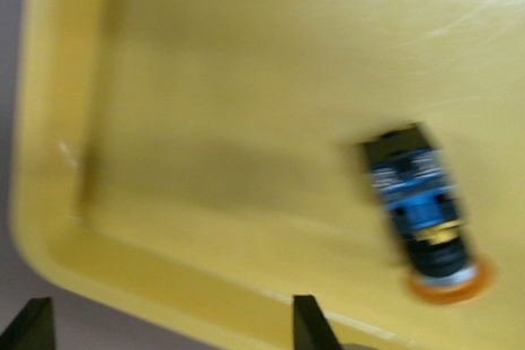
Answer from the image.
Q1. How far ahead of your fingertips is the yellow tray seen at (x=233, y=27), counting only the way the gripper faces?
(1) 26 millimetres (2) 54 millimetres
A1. 2

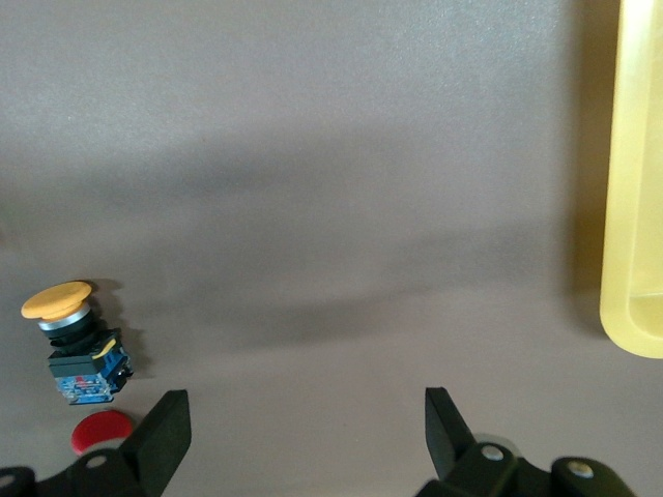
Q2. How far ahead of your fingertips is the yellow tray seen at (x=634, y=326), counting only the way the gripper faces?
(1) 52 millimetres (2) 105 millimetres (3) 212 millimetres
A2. 1

